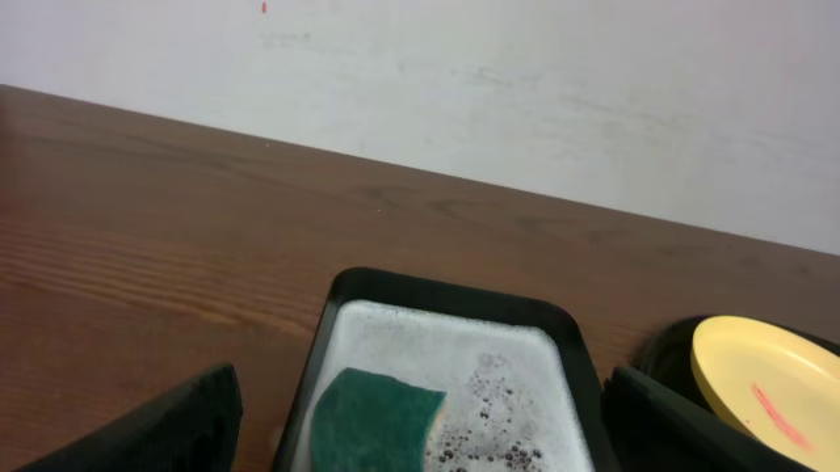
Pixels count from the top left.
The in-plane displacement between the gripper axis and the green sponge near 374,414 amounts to 26 millimetres left and 117 millimetres down.
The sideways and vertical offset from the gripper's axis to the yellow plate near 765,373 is 302 millimetres right and 200 millimetres down.
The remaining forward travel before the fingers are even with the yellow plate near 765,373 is 212 millimetres.
